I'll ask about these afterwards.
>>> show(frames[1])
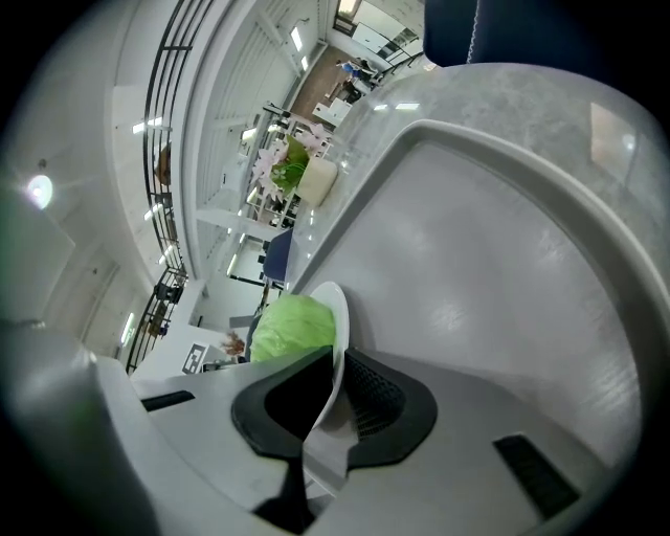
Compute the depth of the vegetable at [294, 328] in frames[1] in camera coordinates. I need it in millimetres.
121

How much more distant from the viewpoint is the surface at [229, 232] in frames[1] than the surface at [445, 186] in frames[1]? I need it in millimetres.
3899

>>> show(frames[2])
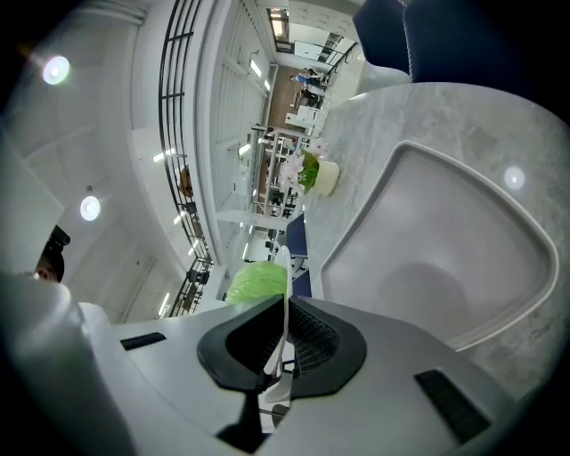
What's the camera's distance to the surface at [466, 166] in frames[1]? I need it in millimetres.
70

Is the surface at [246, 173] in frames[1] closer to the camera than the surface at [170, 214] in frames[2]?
yes

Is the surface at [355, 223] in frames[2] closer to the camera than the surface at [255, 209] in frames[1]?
yes

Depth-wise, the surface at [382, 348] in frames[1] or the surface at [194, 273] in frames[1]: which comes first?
surface at [382, 348] in frames[1]

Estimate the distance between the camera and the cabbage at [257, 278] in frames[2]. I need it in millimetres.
122

